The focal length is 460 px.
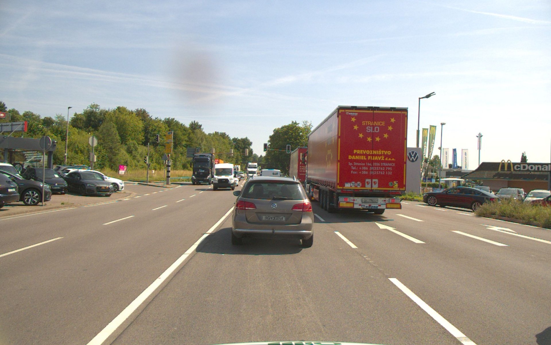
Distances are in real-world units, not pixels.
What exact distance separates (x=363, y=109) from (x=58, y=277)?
12386 millimetres

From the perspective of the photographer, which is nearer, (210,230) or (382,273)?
(382,273)

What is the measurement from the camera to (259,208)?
903 cm

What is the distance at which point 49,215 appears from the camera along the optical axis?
56.2 ft

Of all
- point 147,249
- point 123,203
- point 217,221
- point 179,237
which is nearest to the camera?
point 147,249

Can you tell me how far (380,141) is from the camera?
16825 millimetres

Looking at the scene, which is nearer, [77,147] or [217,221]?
[217,221]

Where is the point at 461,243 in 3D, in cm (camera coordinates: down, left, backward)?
(166, -431, -1103)

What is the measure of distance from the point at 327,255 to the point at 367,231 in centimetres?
464

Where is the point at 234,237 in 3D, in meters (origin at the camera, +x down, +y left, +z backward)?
(1.34, 0.93, -9.60)

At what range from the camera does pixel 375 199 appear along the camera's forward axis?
1710cm

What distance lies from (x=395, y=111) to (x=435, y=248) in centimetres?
759

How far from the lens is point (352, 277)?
23.1ft

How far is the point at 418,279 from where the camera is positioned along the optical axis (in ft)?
23.0

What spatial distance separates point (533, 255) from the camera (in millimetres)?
9397

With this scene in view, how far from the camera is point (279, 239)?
29.6 feet

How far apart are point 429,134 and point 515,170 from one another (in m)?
16.1

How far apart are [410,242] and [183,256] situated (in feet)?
18.0

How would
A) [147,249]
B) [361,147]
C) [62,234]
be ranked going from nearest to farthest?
[147,249] → [62,234] → [361,147]

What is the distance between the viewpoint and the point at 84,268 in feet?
24.7

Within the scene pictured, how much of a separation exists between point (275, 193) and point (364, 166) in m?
8.35

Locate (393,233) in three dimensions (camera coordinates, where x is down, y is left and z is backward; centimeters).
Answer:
(166, -309, -1265)
